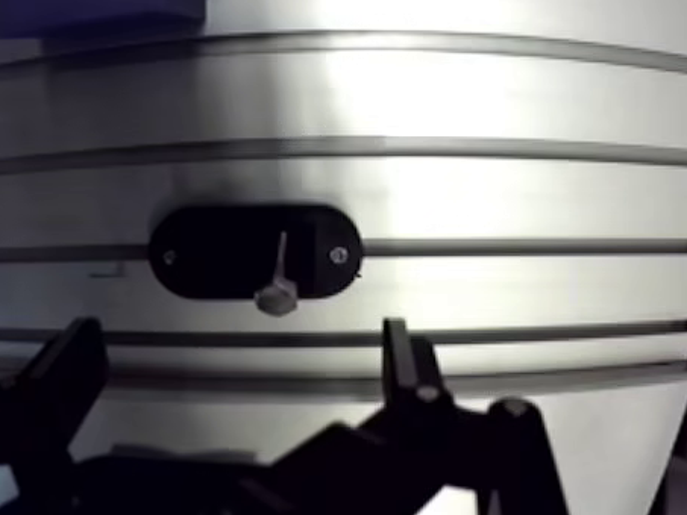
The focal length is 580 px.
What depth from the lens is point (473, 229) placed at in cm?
28.0

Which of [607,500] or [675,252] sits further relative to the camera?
[607,500]

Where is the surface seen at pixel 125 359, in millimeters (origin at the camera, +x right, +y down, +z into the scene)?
(-122, 57, 307)

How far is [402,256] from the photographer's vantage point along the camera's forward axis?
287mm

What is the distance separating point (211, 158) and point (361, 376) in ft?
0.454

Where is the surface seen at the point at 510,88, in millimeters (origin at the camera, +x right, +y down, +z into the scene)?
(78, -79, 257)

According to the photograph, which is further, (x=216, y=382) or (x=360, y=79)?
(x=216, y=382)

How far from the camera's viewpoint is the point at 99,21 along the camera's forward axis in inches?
7.29

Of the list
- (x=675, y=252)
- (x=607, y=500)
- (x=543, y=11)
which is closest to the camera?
(x=543, y=11)

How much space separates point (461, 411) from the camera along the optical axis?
0.125 metres

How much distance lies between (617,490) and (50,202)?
0.380m

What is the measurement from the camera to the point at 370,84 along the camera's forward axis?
10.10 inches

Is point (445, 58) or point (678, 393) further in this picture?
point (678, 393)

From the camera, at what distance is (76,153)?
10.62 inches

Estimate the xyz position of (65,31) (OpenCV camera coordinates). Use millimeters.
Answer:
(-112, -92, 203)

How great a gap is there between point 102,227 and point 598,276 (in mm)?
260

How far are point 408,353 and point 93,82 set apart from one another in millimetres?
207

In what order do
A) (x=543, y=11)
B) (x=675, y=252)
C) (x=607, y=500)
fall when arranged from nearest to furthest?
(x=543, y=11)
(x=675, y=252)
(x=607, y=500)

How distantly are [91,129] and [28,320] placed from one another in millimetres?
119

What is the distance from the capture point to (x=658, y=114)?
0.850ft

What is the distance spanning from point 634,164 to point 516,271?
8.5cm

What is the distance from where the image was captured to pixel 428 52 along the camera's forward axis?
0.251 m

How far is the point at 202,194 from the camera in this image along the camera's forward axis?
0.274 meters
